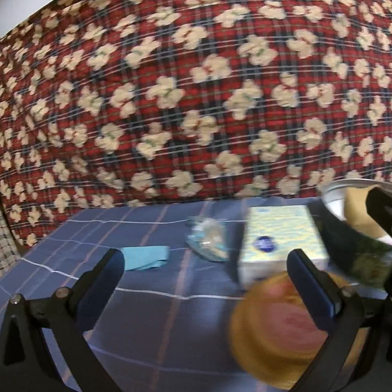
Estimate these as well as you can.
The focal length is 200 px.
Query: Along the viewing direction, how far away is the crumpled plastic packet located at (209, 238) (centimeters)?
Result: 27.3 cm
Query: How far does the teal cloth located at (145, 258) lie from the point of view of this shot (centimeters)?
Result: 26.7 cm
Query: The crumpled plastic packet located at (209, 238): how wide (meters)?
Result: 0.055 m
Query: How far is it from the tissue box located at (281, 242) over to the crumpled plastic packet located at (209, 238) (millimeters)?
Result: 107 mm
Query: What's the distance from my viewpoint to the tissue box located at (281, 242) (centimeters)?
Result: 20.1 cm
